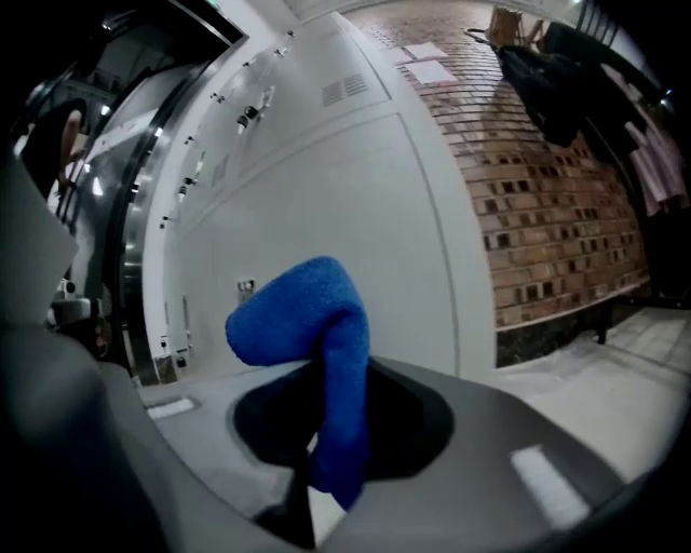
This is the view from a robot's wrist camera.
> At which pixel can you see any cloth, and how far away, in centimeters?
(313,325), 9.0 centimeters
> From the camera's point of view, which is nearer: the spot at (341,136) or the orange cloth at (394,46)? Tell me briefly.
I can't find the orange cloth in this picture.
